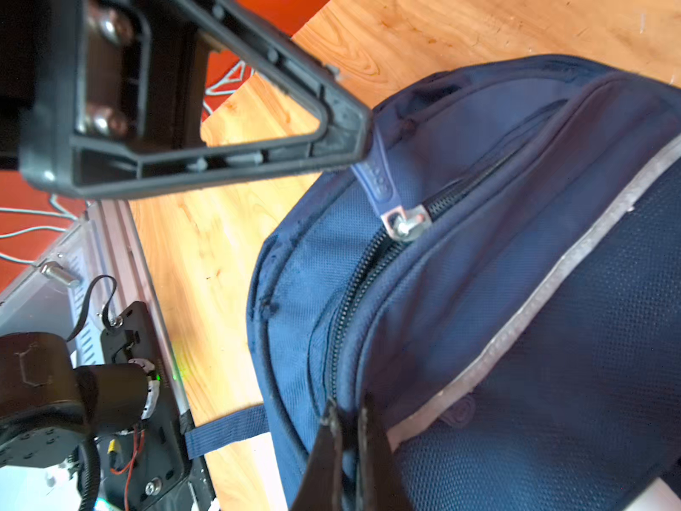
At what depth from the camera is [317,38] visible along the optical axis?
15.23 inches

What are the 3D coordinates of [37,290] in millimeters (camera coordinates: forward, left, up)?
(466, 469, -50)

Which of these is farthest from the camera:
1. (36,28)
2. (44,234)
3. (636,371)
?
(44,234)

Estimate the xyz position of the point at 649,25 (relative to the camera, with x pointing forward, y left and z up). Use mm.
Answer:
(239, -277, 192)

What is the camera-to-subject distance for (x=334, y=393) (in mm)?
105

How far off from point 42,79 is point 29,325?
22.04 inches

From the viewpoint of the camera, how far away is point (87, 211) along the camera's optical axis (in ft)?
1.56

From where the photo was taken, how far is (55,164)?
2.99 inches

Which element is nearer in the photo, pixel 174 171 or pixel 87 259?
pixel 174 171

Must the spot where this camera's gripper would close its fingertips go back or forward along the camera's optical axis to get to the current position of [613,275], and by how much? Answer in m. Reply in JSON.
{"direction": "forward", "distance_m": 0.025}

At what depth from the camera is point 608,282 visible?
4.75 inches

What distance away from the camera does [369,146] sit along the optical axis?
87 mm

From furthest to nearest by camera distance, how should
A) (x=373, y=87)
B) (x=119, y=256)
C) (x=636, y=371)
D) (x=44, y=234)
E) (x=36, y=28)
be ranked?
(x=44, y=234) → (x=119, y=256) → (x=373, y=87) → (x=636, y=371) → (x=36, y=28)

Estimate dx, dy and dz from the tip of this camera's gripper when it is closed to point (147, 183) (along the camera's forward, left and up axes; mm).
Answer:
(-15, 56, 66)

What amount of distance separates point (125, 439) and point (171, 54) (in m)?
0.37

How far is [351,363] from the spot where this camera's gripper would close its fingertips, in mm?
16

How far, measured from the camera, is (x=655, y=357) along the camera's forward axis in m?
0.11

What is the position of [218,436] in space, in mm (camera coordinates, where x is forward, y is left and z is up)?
(291, 118, -166)

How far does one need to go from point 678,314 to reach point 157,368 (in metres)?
0.42

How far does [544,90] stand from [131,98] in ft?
0.60

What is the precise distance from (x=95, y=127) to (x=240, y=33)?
44 millimetres

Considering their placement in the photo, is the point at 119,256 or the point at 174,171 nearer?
the point at 174,171

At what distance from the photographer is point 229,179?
8.6cm

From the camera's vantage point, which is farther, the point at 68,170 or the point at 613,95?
the point at 613,95

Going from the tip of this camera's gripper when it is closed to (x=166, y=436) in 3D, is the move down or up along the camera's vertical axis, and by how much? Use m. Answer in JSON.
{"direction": "down", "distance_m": 0.126}

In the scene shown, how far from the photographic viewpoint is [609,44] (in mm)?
247
